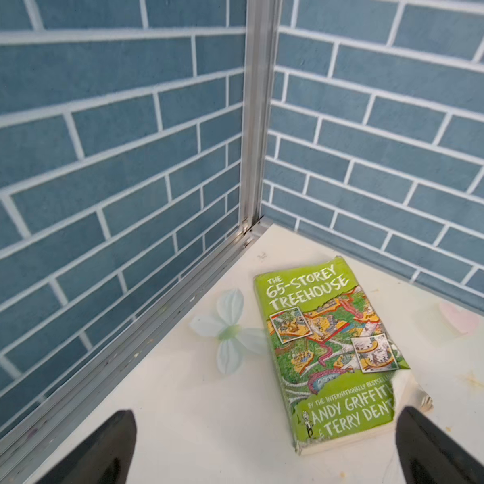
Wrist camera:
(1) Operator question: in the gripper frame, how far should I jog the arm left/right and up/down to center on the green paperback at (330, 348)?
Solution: right 2.8 inches, down 4.8 inches
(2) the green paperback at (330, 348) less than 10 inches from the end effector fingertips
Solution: yes
